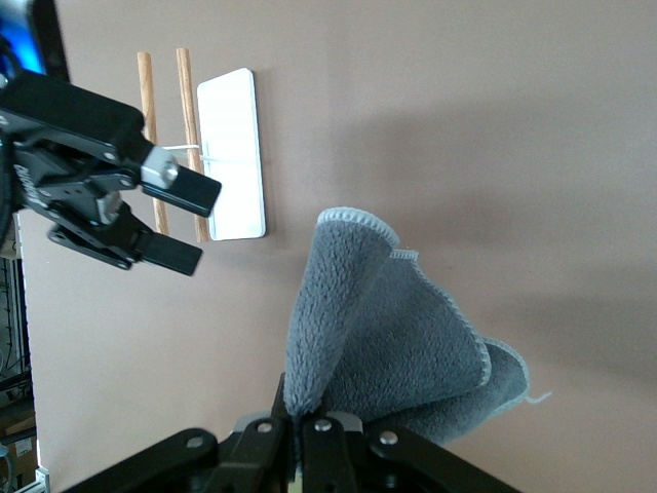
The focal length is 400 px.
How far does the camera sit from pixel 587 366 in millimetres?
385

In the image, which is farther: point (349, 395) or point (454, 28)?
point (454, 28)

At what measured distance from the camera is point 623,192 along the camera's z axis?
36.0 centimetres

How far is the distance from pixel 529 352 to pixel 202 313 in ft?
1.58

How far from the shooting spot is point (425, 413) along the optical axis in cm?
18.0

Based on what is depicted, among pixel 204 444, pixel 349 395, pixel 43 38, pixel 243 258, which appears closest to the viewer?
pixel 204 444

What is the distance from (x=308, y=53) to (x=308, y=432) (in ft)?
1.67

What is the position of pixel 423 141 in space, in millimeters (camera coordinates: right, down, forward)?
(105, -121, 450)

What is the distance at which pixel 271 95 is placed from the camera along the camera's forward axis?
55.3cm

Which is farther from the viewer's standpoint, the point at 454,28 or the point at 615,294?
the point at 454,28

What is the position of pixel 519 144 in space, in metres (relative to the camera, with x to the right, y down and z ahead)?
(0.191, -0.105, 0.400)

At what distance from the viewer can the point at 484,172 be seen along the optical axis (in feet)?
1.38

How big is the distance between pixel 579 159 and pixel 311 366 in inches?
14.15

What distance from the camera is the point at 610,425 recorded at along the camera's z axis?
0.38 meters

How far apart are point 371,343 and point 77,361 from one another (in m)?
0.91

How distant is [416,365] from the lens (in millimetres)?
178

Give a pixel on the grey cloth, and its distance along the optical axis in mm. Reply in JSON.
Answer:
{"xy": [389, 339], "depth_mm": 182}

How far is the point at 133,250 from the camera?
39.8 centimetres
